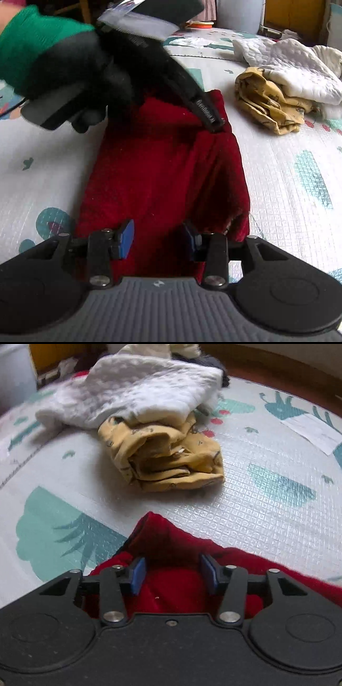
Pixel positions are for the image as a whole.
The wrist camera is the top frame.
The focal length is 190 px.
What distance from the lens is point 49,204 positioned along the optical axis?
0.191 metres

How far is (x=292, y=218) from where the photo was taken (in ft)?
0.610

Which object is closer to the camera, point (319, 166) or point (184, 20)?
point (184, 20)

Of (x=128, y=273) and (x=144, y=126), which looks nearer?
(x=128, y=273)

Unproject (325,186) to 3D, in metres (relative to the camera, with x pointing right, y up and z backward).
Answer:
(0.217, -0.019, -0.213)

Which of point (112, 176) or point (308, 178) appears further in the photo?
point (308, 178)

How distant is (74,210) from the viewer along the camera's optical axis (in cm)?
18.8

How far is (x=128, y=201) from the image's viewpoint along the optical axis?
15.6 cm

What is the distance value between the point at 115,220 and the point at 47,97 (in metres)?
0.116

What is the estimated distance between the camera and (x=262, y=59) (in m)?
0.420

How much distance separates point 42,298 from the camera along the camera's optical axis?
0.126ft

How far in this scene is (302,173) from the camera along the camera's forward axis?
226 mm

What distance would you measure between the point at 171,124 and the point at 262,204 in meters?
0.136

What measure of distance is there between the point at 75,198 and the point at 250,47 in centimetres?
55.1

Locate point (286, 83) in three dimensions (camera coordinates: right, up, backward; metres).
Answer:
(0.208, 0.156, -0.280)

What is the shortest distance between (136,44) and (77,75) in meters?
0.049

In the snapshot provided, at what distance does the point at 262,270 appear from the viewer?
58 mm

